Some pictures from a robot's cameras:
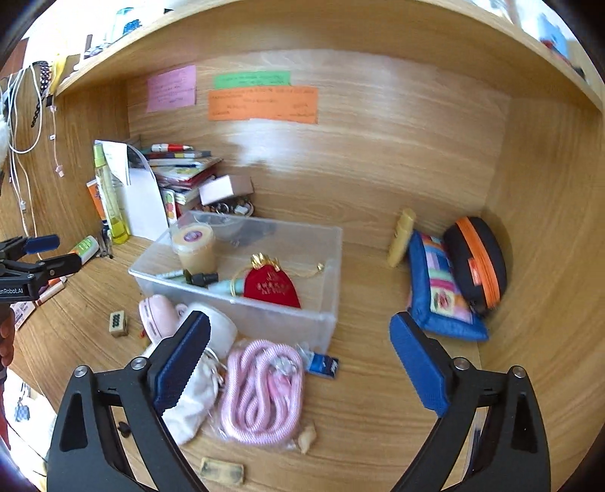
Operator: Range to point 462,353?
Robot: 244 mm
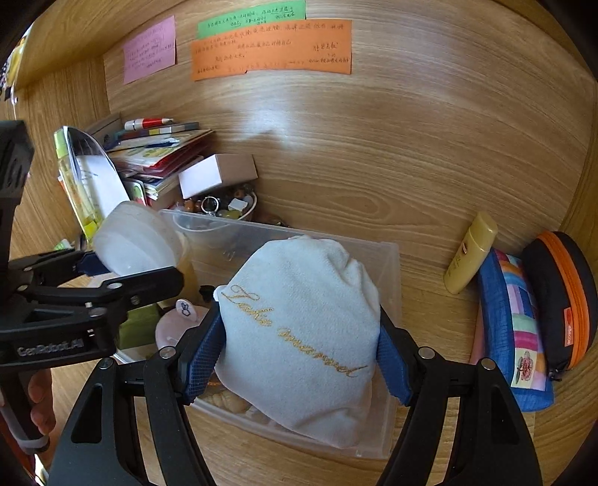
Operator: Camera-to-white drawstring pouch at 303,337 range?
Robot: 90 mm
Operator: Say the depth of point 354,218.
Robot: 279 mm
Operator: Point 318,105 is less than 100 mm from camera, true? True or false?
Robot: False
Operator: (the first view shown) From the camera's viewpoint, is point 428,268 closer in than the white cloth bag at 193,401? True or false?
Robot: False
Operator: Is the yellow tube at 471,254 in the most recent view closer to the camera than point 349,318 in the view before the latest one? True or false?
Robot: True
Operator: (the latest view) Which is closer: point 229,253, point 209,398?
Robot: Point 209,398
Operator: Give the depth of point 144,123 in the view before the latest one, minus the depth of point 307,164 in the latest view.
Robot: 134 mm
